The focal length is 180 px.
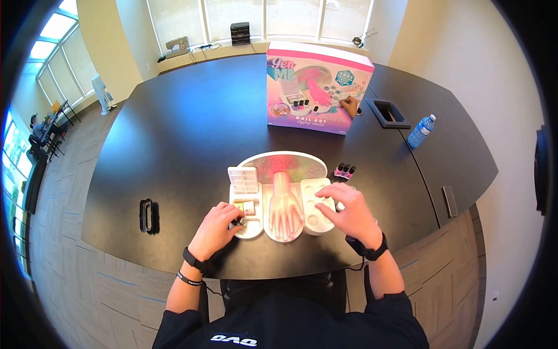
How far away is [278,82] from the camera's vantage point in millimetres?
497

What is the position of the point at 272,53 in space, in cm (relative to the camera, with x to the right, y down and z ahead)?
(-1.1, -31.9, 41.2)

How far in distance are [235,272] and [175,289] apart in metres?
0.171

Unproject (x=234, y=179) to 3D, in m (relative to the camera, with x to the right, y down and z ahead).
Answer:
(-0.107, 0.023, 0.453)

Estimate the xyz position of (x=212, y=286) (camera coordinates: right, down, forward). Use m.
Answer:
(-0.450, 0.817, 1.003)

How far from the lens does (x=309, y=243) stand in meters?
0.467

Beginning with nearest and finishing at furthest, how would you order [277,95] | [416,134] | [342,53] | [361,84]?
1. [342,53]
2. [361,84]
3. [277,95]
4. [416,134]

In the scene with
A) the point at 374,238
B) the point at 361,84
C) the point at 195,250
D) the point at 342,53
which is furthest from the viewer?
the point at 361,84

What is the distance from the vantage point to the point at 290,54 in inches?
16.24

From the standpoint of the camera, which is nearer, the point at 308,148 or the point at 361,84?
the point at 361,84

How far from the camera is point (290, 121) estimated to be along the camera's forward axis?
633 millimetres

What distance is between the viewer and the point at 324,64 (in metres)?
0.420

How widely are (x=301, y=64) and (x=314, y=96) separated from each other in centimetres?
12.3

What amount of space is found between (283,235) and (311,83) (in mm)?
432

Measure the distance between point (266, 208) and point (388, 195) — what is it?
42.5 centimetres

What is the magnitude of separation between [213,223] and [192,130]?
437 mm

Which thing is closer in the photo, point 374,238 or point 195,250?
point 374,238

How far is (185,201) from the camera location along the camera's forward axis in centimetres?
51.0

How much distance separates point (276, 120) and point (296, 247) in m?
0.441

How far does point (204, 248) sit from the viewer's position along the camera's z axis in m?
0.330

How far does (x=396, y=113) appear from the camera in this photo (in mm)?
782

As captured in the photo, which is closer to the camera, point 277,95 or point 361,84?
point 361,84

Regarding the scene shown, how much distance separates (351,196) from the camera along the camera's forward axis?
30.5 centimetres
